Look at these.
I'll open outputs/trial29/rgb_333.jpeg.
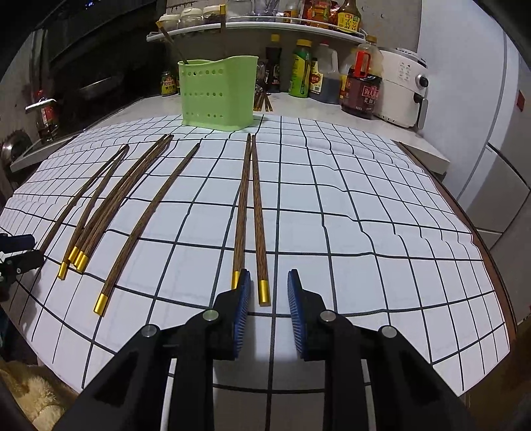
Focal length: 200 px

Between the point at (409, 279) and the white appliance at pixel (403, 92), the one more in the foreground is the point at (409, 279).
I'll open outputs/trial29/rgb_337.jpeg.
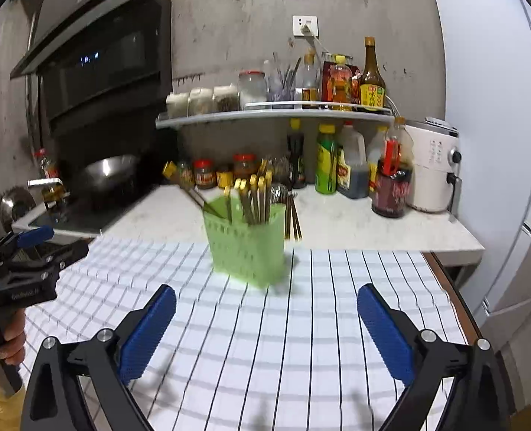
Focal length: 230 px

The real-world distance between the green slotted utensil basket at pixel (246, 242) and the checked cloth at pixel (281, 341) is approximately 16.7 cm.
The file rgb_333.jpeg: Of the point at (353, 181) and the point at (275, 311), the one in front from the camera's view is the point at (275, 311).
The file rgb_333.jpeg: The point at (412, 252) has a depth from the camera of 15.6 cm.
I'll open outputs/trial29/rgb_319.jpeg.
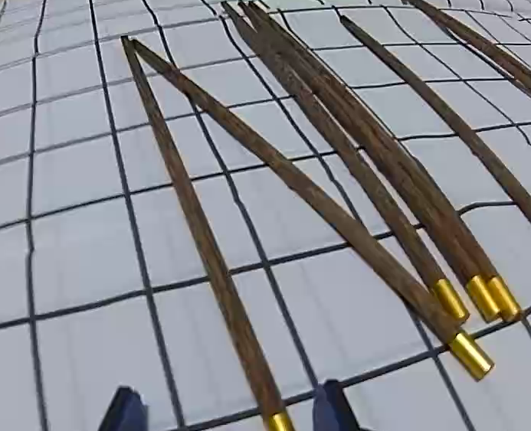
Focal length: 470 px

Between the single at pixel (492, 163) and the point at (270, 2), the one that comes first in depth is the single at pixel (492, 163).
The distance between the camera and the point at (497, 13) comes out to 35.3 cm.
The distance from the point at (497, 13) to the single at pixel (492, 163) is 23.9 cm.
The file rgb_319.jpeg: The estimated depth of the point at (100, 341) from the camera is 13.5 cm.
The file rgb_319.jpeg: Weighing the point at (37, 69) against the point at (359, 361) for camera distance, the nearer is the point at (359, 361).
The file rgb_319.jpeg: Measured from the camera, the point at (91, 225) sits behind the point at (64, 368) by 3.9 cm.
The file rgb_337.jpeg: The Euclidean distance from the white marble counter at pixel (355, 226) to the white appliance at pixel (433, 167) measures 33.1 cm.
